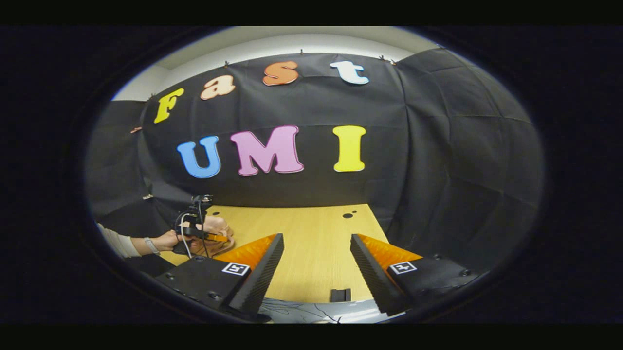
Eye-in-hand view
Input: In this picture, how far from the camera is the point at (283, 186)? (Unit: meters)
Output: The point at (283, 186) sits about 0.839 m away.
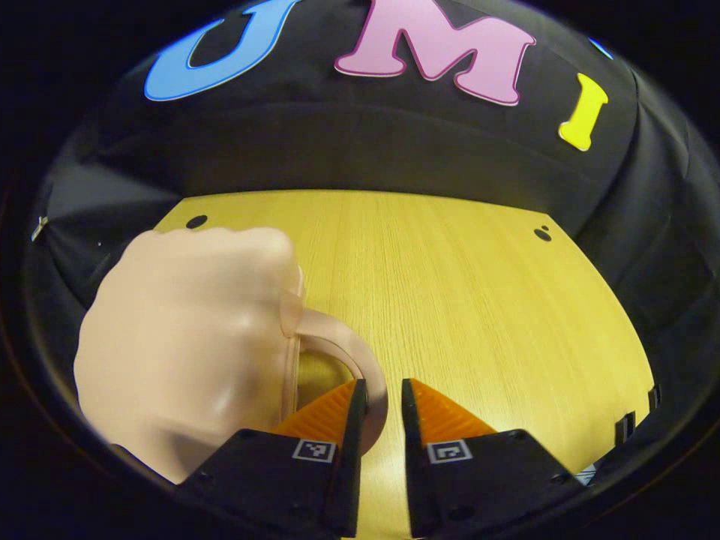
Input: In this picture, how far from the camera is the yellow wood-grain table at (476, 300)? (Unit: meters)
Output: The yellow wood-grain table at (476, 300) sits about 0.307 m away.
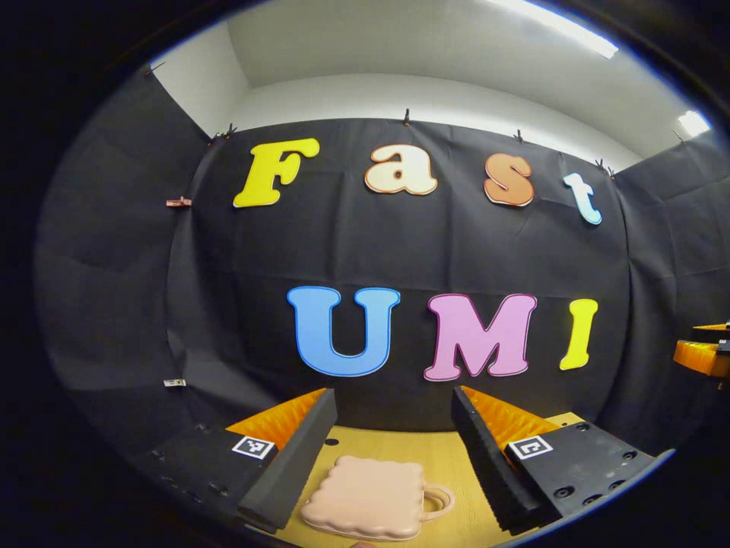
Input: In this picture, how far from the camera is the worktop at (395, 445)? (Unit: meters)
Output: The worktop at (395, 445) sits about 0.651 m away.
